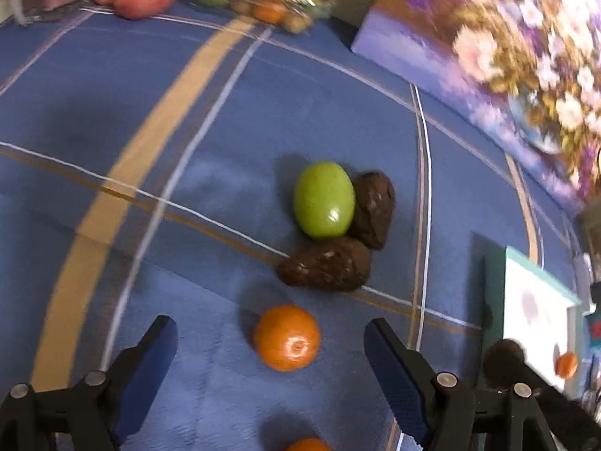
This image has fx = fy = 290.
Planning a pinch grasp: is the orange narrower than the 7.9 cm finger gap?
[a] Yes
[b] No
a
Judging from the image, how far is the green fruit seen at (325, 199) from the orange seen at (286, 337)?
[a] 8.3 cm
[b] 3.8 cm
a
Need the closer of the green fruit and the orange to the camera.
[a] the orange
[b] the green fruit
a
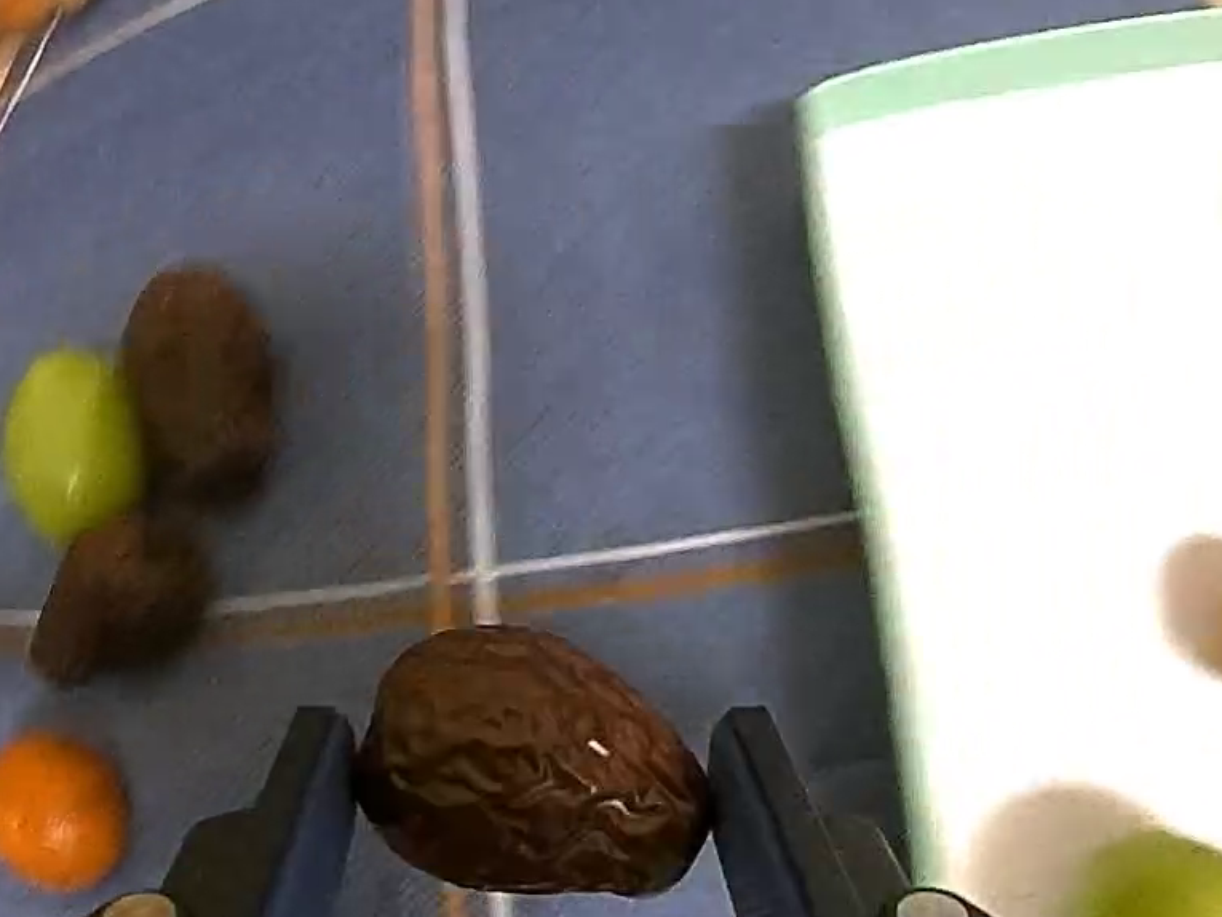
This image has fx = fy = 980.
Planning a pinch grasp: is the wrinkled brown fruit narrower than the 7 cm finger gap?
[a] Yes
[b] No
a
